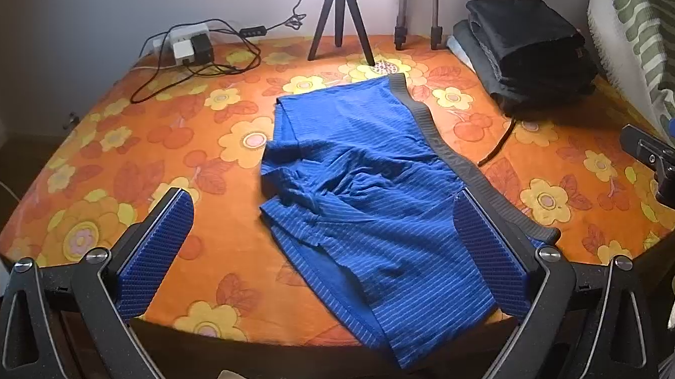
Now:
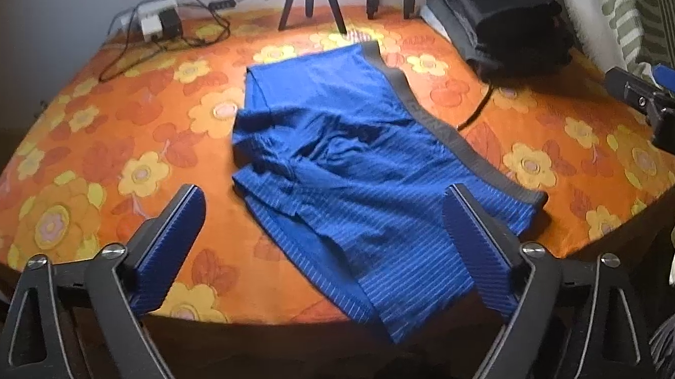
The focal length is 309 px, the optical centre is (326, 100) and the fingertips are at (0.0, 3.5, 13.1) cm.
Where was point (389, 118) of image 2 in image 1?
[412, 154]
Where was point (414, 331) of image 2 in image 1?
[420, 358]
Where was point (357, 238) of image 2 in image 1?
[374, 270]
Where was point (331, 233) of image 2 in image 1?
[351, 264]
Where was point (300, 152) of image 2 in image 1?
[326, 186]
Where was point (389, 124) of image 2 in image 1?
[412, 160]
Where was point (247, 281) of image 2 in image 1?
[268, 304]
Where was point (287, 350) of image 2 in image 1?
[301, 368]
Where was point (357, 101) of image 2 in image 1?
[382, 136]
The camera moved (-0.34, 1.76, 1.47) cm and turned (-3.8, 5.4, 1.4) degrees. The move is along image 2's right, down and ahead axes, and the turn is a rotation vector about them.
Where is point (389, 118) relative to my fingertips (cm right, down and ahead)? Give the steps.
Match in image 1: (412, 154)
Lens distortion: too large to triangulate
Estimated depth ≈ 35.0 cm
Right of the camera = (x − centre x) × depth / focal length = (389 − 326) × 35.0 / 309 = 7.1 cm
Down from the camera = (y − centre y) × depth / focal length = (118 − 100) × 35.0 / 309 = 2.0 cm
Offset = (right, down, depth) − fingertips = (7.1, 2.0, 35.0) − (0.0, 3.5, 13.1) = (7.1, -1.5, 21.9) cm
If I closed now, would that point be between the fingertips? no
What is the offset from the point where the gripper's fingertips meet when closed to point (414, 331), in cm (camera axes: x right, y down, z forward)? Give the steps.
Match in image 1: (420, 358)
Lens distortion: too large to triangulate
Estimated depth ≈ 17.7 cm
Right of the camera ≈ 6.6 cm
Down from the camera ≈ 17.3 cm
Offset = (right, down, depth) − fingertips = (6.6, 17.3, 17.7) − (0.0, 3.5, 13.1) = (6.6, 13.8, 4.6) cm
If I closed now, would that point be between the fingertips? no
